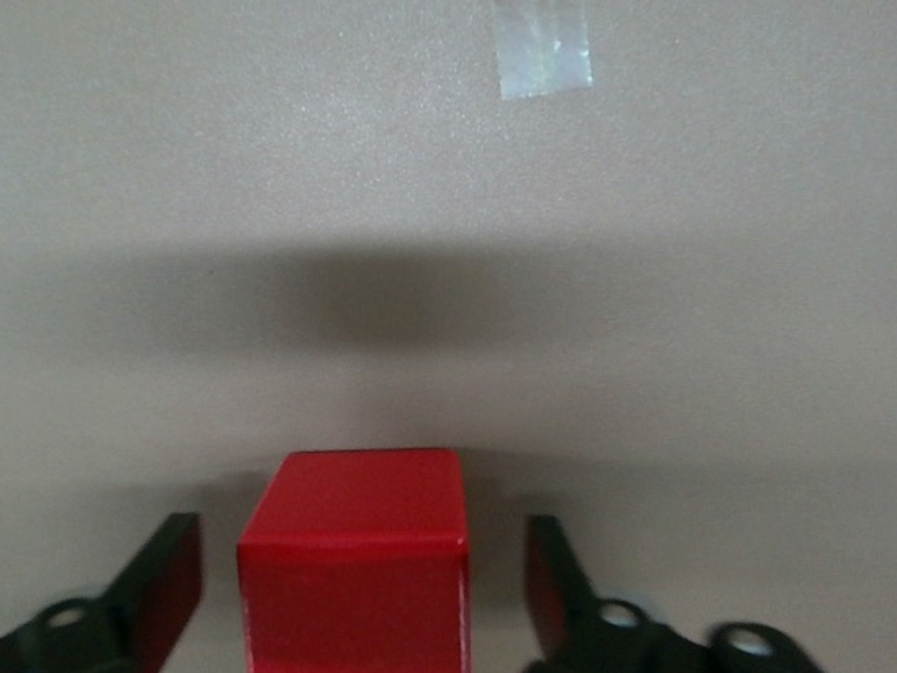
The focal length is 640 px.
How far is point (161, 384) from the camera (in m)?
0.18
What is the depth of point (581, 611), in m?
0.11
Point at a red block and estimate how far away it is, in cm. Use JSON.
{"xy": [353, 547], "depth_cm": 13.5}
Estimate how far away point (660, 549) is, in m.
0.18
